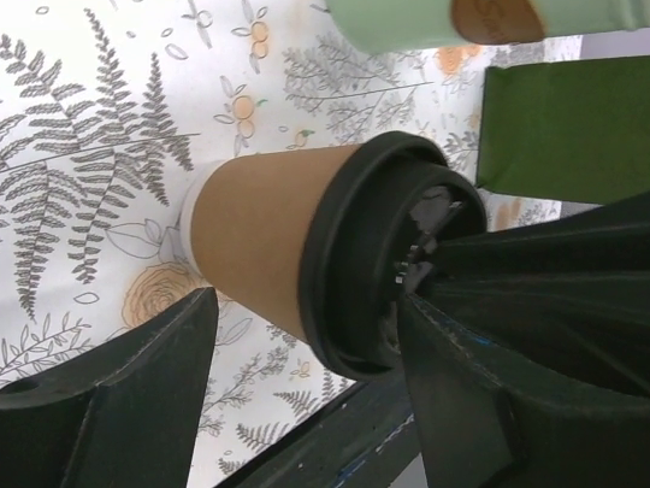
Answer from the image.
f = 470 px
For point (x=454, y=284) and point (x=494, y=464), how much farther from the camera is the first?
around 3.1 in

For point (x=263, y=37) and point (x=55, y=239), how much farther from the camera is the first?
around 2.2 in

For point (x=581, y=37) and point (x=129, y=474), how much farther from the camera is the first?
around 22.4 in

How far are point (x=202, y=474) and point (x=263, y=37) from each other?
around 8.8 in

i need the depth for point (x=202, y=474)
around 9.7 in

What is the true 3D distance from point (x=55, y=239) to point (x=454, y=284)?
around 5.6 in

